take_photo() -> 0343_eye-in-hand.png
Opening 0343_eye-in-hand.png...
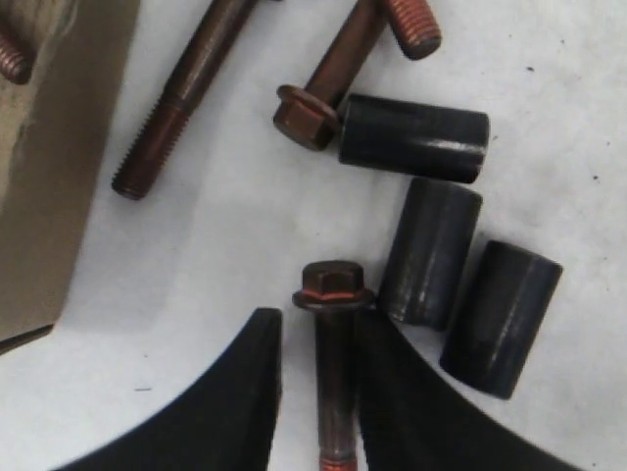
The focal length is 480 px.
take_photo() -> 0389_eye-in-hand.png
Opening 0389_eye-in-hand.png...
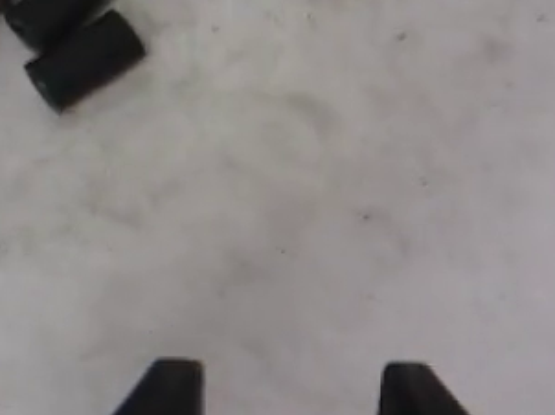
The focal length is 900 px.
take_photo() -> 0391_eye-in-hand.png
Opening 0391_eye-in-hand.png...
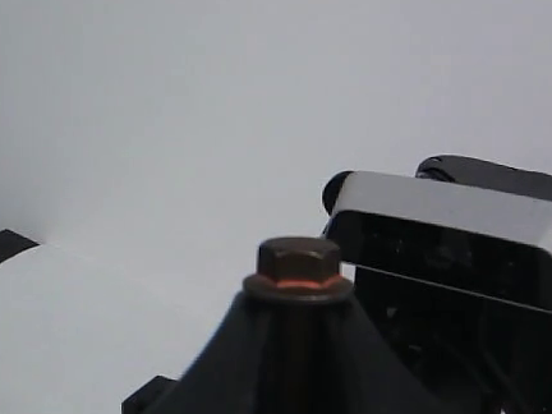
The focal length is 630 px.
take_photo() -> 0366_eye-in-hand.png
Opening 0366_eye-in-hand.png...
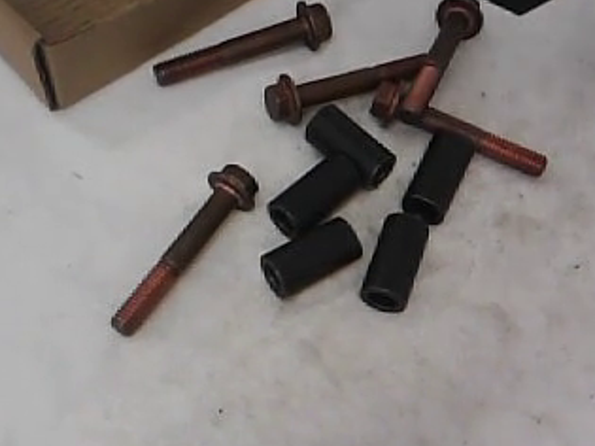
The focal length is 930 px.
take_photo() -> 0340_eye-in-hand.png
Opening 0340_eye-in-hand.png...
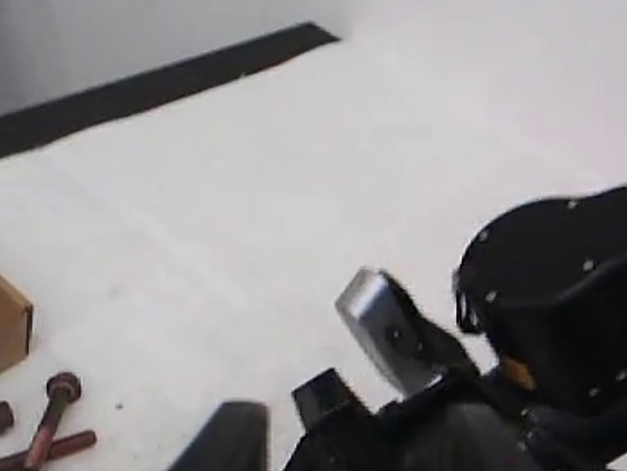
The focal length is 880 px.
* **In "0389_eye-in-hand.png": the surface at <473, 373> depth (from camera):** 27.4 cm.
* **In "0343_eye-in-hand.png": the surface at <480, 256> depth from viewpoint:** 12.6 cm.
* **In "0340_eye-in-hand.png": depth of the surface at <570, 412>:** 33.6 cm.
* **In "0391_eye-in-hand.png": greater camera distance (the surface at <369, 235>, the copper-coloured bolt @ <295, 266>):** The surface at <369, 235>.
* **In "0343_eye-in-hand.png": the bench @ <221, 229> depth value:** 13.0 cm.
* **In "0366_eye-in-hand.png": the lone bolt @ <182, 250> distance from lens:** 33.3 cm.
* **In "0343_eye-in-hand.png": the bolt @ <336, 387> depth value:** 11.8 cm.
